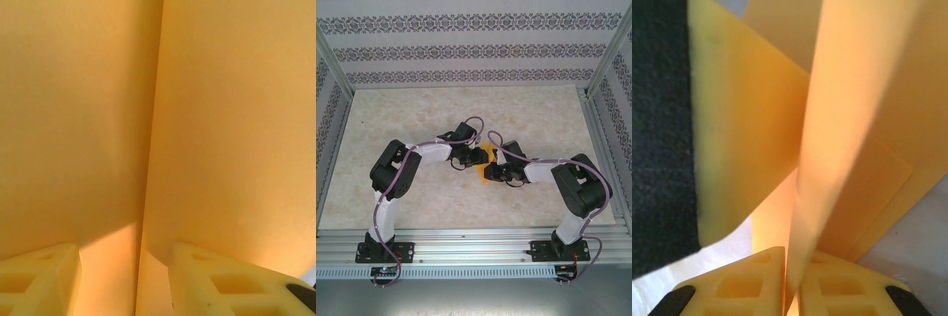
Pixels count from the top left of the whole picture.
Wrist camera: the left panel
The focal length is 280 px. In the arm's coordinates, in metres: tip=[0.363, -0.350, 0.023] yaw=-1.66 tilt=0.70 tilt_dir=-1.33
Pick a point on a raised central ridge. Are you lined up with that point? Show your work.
Raised central ridge: at (154, 85)
Spot straight below the gripper: (113, 247)
Error right in the picture ~ 0.020 m
Error up in the picture ~ 0.055 m
Picture right, in the arm's axes = (cos(yaw), sin(yaw)) = (cos(-1.66), sin(-1.66)) = (-0.089, -0.996)
Picture up, in the arm's axes = (-sin(yaw), cos(yaw)) = (0.996, -0.089)
Move = error right * picture right + error up * picture up = 0.020 * (-0.089, -0.996) + 0.055 * (0.996, -0.089) = (0.053, -0.025) m
New position = tip + move = (0.363, -0.350) + (0.053, -0.025) = (0.416, -0.375) m
Distance to move = sqrt(0.053**2 + (-0.025)**2) = 0.059 m
Lined up (within 0.02 m)? 0.059 >= 0.02, so no
